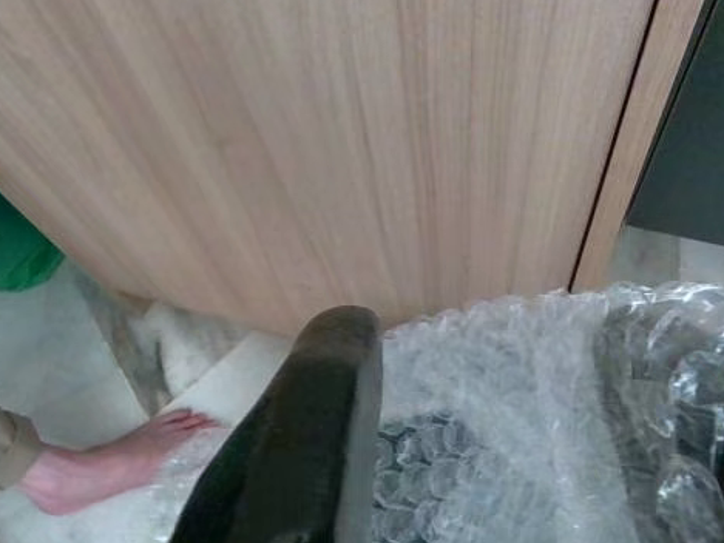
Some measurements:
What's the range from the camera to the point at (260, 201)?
Maybe 0.462m.

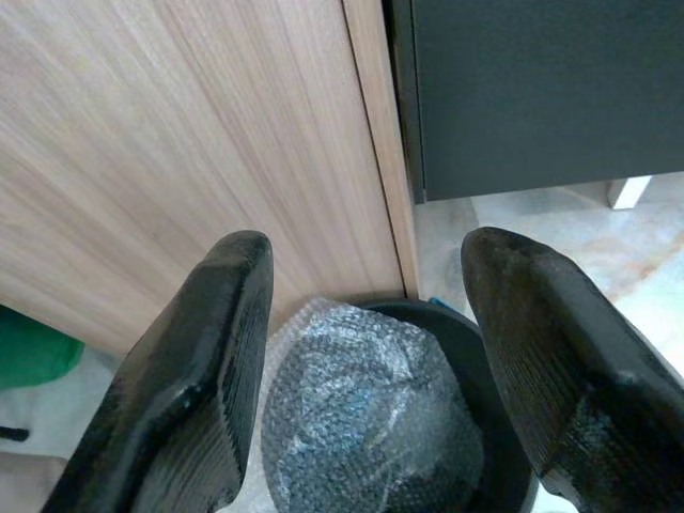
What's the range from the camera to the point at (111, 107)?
Maybe 0.298m.

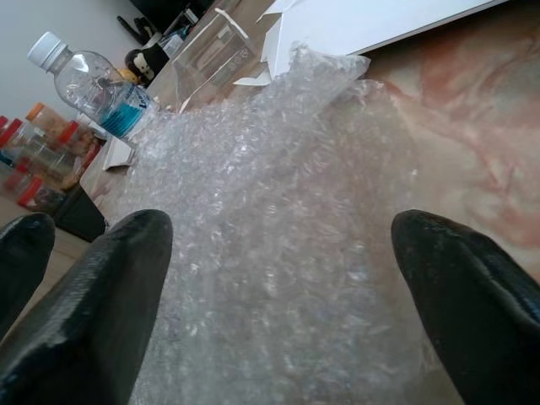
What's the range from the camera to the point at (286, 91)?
Maybe 0.155m.

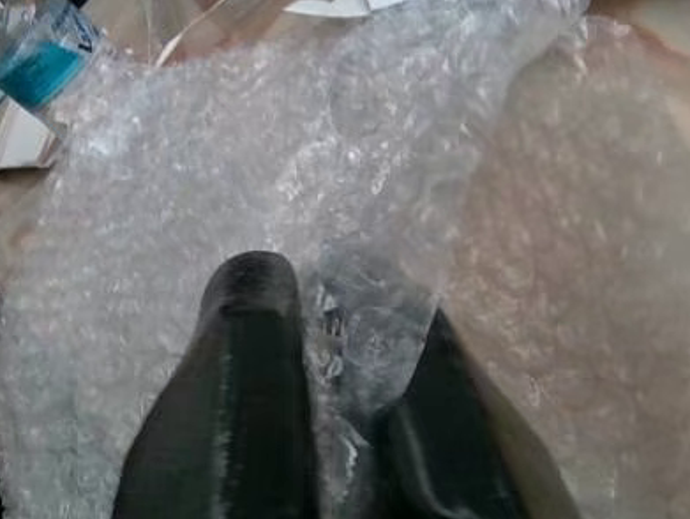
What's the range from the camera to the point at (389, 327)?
Maybe 0.076m.

